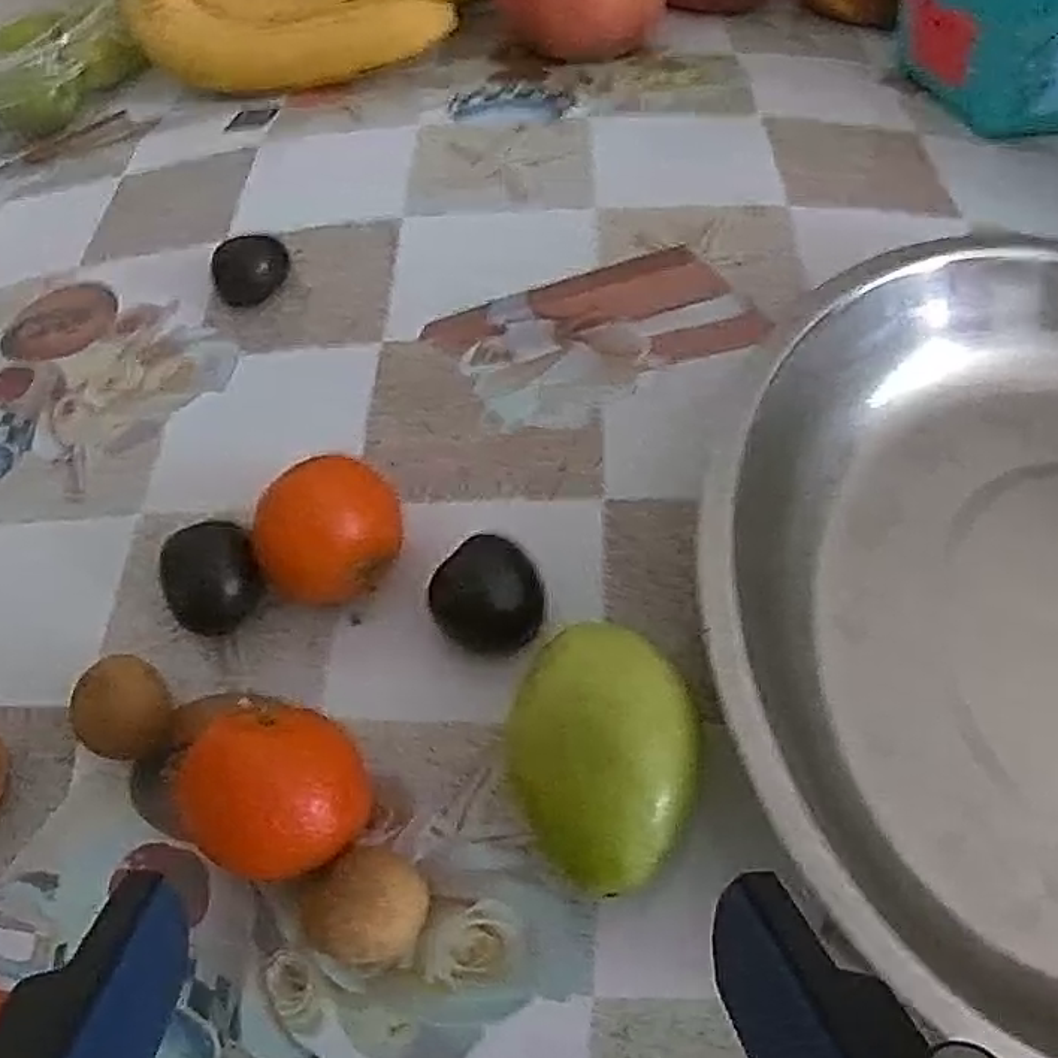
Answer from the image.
Between saying the small brown fruit at 118,703 is on the photo's right and saying it is on the photo's left, which is the mistake, the second or the first?
a) the second
b) the first
Answer:
b
A point further along the ray from the green mango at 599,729 past the small brown fruit at 118,703 lies on which side of the small brown fruit at 118,703, left or right?
a) right
b) left
Answer:
b
